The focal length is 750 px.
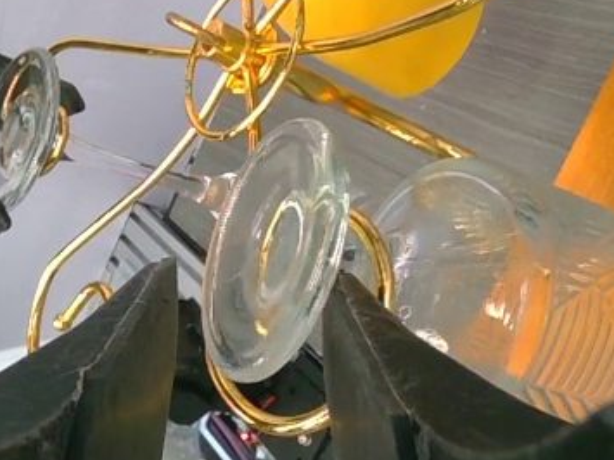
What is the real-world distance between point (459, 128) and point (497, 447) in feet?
1.783

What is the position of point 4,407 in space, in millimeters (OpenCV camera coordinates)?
(-32, 19, 78)

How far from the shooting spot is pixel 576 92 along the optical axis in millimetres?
507

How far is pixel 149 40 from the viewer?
31.83 inches

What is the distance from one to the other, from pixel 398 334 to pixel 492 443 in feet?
0.220

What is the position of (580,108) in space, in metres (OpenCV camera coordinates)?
(0.179, -0.081, 0.503)

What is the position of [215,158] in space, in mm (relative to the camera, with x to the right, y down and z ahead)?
(-98, -76, 786)

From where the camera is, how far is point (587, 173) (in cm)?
46.7

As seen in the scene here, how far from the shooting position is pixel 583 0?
51.7cm

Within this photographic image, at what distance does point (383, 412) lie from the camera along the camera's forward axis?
0.082m

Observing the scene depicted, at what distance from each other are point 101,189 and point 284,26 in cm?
65.2

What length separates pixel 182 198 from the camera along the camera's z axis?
2.681 ft

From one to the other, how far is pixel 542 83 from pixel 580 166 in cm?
8.3

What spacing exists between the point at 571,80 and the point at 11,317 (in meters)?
0.659

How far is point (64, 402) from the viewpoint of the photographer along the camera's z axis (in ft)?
0.263

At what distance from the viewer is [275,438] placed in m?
0.623

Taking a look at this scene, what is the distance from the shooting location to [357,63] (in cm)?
36.0
